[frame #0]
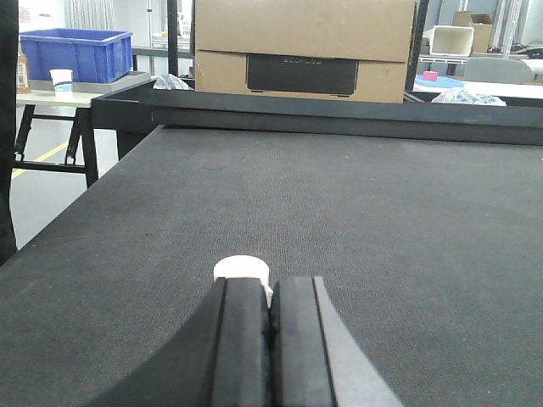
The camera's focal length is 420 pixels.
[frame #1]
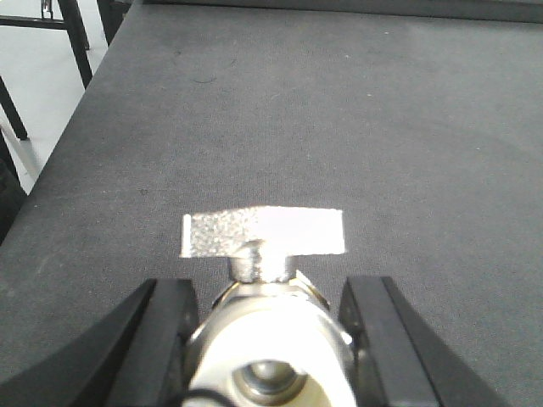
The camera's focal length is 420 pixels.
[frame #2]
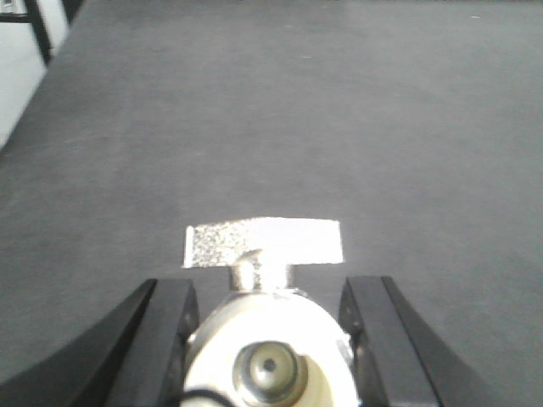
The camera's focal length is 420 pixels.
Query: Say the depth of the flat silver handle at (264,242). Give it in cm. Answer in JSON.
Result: {"result_cm": 12.6}
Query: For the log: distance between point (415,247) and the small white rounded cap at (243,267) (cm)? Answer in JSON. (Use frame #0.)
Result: {"result_cm": 22.6}
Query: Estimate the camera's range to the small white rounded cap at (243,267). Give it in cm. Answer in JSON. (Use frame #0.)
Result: {"result_cm": 36.3}
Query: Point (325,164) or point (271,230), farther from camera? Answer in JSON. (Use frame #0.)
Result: {"result": "point (325,164)"}
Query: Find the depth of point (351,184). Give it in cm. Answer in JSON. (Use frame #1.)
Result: {"result_cm": 53.4}
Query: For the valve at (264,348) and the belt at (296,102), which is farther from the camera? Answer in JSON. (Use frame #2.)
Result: {"result": "belt"}
